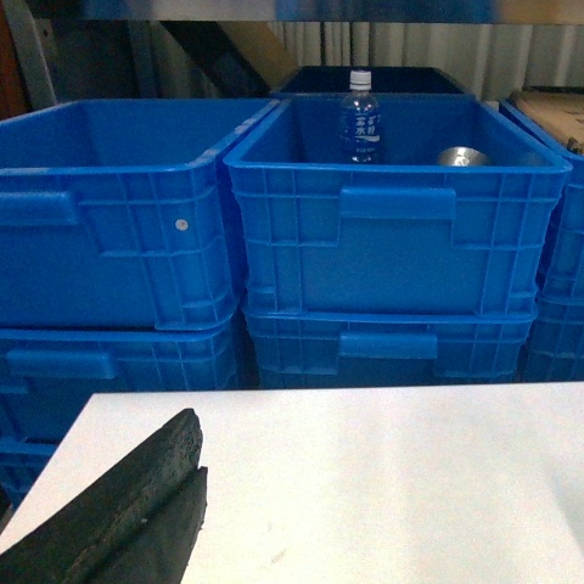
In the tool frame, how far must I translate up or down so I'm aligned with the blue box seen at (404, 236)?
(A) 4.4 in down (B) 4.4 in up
A
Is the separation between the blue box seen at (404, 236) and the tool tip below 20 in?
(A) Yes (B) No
A
